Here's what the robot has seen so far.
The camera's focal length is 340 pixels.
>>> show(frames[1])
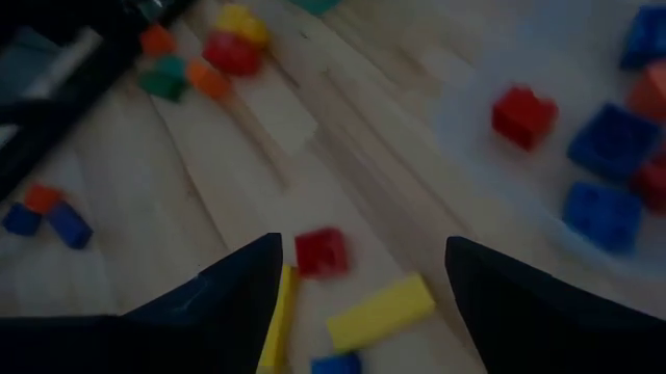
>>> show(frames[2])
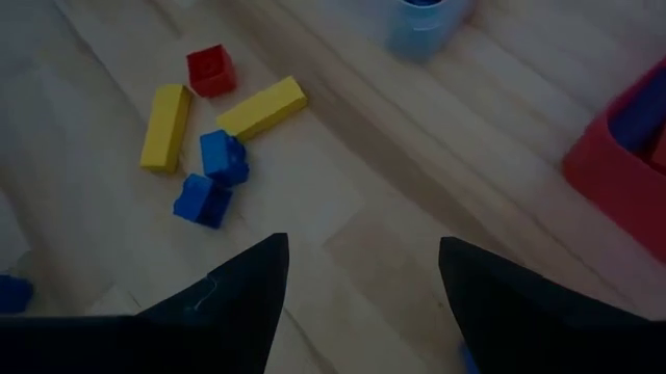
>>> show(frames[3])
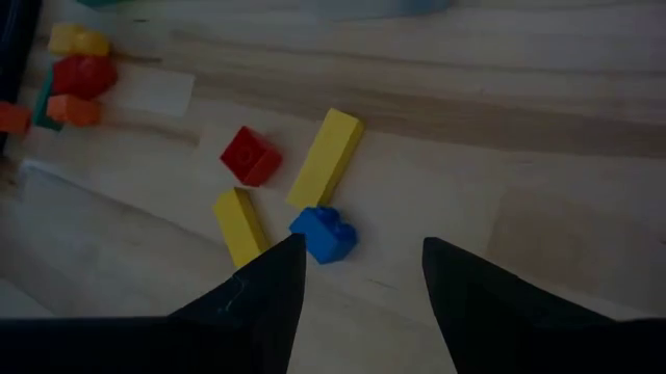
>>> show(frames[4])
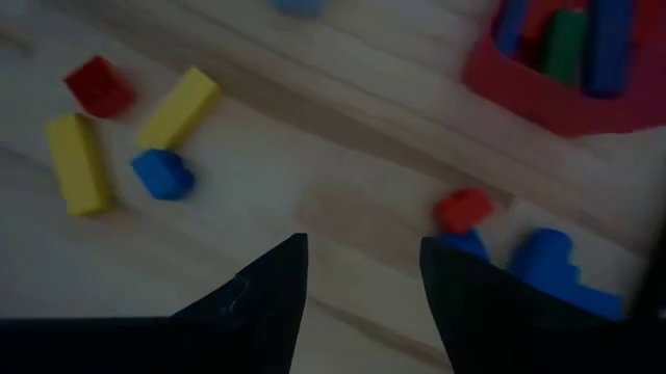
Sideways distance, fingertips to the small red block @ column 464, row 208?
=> Right: 0.077 m
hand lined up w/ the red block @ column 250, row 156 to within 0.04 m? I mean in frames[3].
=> No
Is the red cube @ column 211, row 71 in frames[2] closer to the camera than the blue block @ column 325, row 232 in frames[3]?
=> No
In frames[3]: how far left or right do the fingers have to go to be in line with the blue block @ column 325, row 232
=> Left: 0.018 m
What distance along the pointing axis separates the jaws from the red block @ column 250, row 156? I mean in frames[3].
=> About 0.139 m
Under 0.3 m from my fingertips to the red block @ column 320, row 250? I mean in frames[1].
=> Yes
